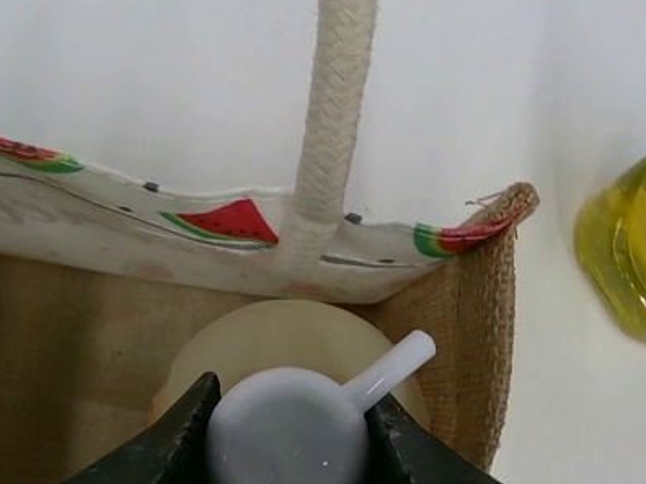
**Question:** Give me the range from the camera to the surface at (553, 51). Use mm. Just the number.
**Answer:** 346

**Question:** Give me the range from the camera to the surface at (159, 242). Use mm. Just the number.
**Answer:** 196

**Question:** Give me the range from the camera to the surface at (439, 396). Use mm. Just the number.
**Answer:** 168

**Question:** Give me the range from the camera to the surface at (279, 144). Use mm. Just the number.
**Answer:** 312

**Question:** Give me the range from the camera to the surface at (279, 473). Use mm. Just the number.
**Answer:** 109

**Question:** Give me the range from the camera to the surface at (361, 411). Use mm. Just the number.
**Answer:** 118

